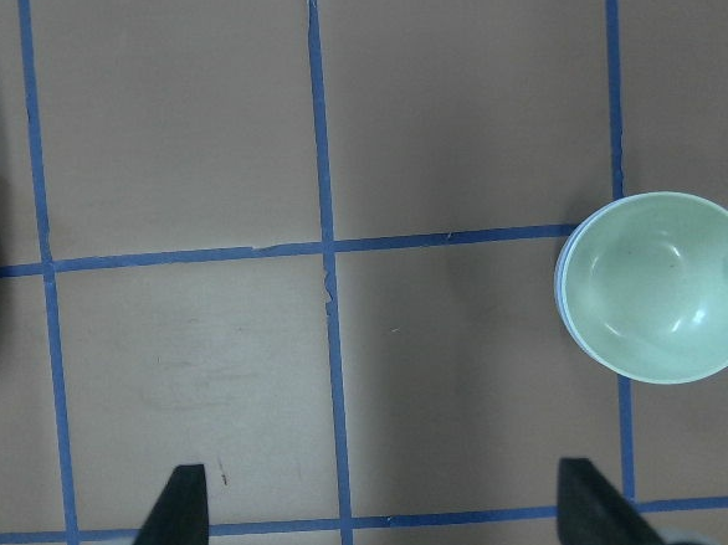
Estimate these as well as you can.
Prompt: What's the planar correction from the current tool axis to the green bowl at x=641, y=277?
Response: 0.235 m right, 0.015 m up

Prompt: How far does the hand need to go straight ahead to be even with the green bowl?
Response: ~0.313 m

